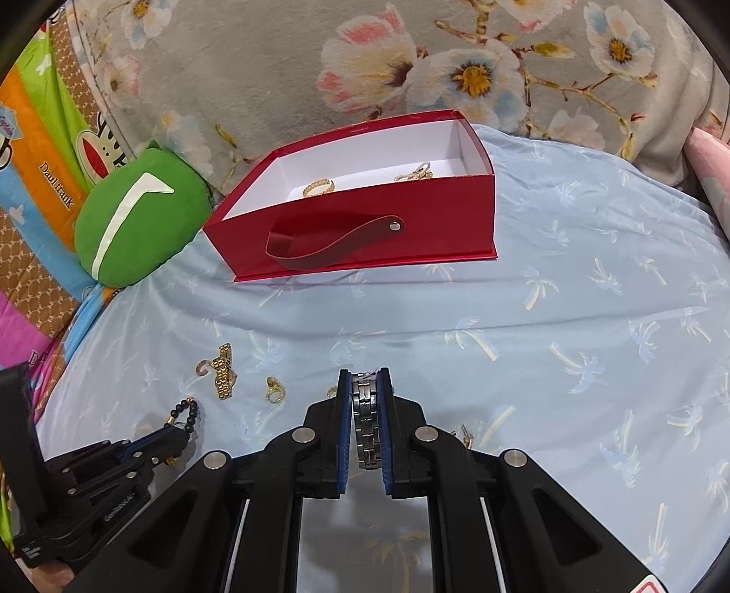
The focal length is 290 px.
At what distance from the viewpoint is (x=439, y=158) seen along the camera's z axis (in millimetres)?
430

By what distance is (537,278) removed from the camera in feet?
0.788

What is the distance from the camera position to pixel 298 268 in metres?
0.288

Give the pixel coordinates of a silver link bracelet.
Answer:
(365, 414)

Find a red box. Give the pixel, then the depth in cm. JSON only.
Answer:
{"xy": [363, 238], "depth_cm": 26.9}

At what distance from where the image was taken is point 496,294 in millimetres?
239

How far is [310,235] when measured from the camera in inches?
11.41

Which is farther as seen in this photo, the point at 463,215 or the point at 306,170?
the point at 306,170

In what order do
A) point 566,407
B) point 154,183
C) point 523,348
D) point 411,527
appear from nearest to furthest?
point 411,527, point 566,407, point 523,348, point 154,183

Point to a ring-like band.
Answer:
(317, 186)

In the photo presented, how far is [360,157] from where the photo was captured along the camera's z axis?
0.451m

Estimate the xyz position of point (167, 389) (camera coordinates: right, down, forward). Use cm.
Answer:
(-20.9, 9.6, 24.1)

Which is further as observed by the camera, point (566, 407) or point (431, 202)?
point (431, 202)

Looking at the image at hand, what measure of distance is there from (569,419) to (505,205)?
0.285 metres

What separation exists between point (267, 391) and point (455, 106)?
19.80 inches

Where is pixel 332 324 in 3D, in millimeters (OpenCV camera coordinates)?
(-29, 25, 256)

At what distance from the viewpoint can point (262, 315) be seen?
0.287 meters

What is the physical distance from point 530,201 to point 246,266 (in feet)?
1.272

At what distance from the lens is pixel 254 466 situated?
6.2 centimetres

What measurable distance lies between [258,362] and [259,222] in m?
0.145
